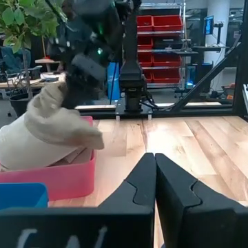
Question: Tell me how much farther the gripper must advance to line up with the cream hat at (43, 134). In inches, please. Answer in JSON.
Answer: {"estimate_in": 9.8}

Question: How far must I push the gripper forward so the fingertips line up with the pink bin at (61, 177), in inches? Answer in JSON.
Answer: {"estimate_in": 8.8}

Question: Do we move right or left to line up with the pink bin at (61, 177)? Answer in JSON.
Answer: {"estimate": "left"}

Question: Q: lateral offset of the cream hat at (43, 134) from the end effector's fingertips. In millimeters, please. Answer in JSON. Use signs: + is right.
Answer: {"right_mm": -164}

